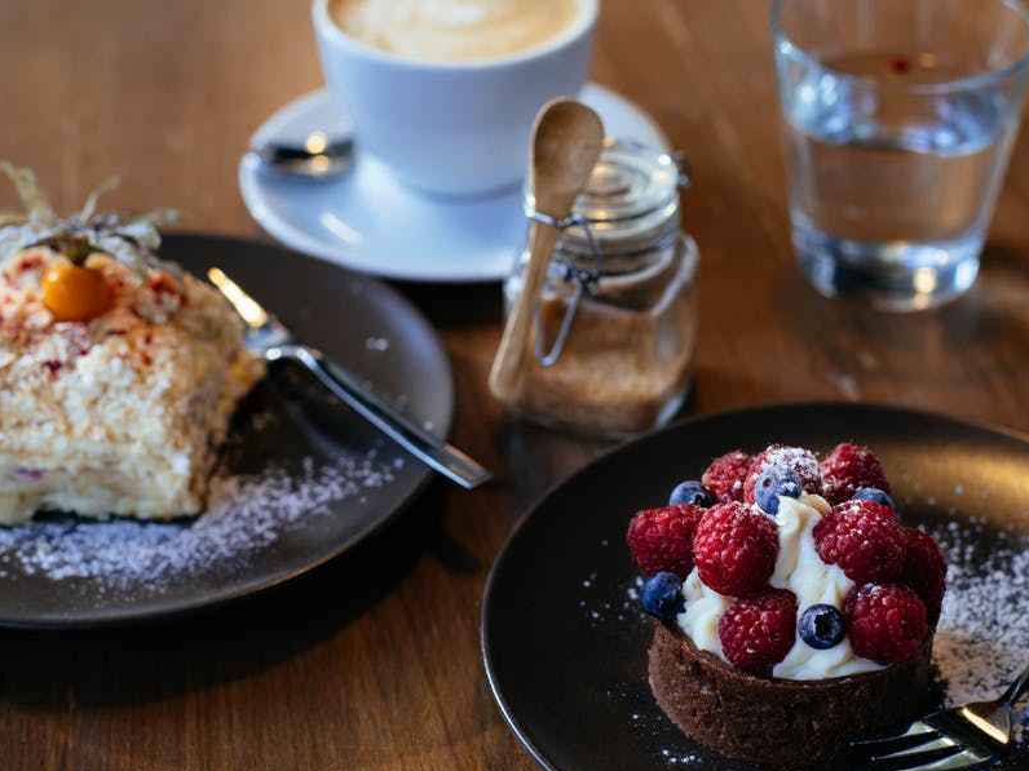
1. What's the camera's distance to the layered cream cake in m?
0.692 metres.
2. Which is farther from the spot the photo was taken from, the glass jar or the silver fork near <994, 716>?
The glass jar is further.
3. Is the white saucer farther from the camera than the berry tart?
Yes.
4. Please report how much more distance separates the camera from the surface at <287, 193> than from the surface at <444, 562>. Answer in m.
0.158 metres, approximately.
